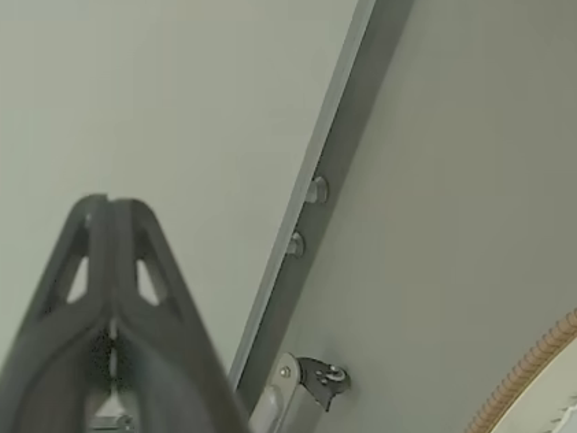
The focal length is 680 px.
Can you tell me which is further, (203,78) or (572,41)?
(203,78)

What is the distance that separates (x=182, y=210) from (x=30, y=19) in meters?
0.31

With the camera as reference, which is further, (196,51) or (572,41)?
(196,51)

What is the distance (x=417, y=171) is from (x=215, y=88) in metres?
0.24

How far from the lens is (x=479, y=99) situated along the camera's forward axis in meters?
0.72

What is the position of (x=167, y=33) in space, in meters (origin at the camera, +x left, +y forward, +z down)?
(0.121, 0.692, -0.191)

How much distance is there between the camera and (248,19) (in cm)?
71.8

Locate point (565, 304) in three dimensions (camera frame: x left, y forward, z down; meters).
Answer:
(-0.216, 0.637, 0.069)

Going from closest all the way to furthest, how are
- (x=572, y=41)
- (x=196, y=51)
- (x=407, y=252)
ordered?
(x=572, y=41)
(x=196, y=51)
(x=407, y=252)

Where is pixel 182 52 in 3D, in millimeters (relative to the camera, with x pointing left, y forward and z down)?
(108, 710, -174)

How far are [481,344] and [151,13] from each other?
45.1 centimetres

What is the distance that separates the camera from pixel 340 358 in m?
0.93

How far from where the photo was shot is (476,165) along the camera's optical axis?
0.72 metres

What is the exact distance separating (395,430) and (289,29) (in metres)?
0.46

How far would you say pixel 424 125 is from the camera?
0.79 metres

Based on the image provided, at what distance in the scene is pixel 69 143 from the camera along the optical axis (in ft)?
2.36

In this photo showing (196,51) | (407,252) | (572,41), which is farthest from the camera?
(407,252)

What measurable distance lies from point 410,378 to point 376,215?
0.19m

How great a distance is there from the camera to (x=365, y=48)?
2.904ft

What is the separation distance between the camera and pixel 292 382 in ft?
2.93

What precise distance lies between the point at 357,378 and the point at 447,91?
1.190 ft

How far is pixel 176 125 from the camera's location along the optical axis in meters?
0.76
